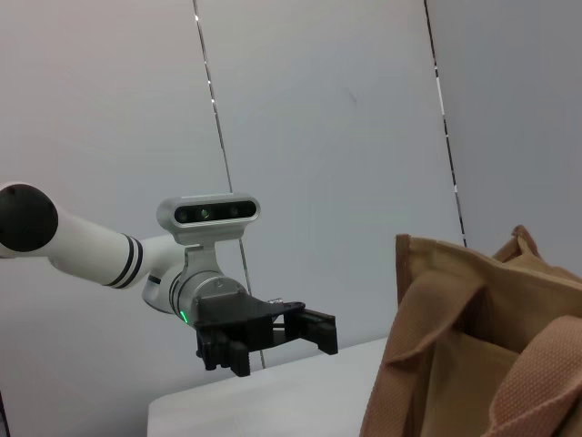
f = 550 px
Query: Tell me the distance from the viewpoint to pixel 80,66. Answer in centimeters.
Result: 85.8 centimeters
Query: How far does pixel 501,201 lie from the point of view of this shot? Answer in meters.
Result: 0.912 meters
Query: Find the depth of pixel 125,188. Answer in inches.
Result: 34.7 inches
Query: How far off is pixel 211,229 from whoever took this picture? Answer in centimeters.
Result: 53.0 centimeters
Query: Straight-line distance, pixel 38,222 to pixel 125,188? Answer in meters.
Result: 0.396 meters
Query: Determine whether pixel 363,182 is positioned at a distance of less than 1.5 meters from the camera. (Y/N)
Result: Y
